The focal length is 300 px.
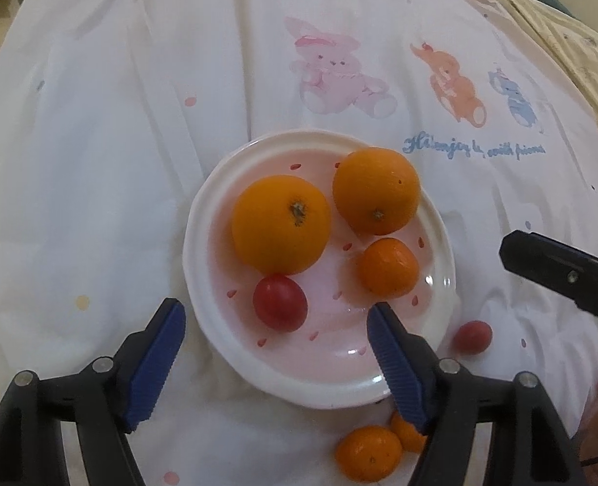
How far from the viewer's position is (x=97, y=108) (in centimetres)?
18.0

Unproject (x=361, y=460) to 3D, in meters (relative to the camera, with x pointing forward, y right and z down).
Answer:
(0.147, 0.042, 0.135)

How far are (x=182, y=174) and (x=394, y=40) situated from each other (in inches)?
12.64

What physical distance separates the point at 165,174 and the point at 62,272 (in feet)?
0.32

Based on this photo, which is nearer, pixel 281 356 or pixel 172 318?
pixel 172 318

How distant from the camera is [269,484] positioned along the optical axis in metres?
0.15

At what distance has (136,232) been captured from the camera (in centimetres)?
17.2

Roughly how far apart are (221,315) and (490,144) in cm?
34.5

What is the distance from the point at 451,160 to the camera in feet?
0.88

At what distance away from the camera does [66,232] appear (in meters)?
0.15

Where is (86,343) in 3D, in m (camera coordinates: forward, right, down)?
(0.138, -0.124, 0.062)

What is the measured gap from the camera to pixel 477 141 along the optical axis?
29.1 cm

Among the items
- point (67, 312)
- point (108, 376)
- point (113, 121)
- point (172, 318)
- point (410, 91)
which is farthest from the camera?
point (410, 91)

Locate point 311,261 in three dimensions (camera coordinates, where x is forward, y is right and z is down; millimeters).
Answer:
(179, 8, 11)

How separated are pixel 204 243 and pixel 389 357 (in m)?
0.13

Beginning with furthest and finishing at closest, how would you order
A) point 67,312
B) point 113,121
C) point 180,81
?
point 180,81, point 113,121, point 67,312

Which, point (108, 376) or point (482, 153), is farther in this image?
point (482, 153)

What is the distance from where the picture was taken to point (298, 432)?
0.551ft

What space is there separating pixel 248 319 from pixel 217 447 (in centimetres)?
8.8

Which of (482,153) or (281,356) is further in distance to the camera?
(482,153)

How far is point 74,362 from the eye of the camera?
131mm

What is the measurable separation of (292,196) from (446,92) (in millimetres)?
279

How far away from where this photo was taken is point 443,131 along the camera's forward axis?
0.910 feet
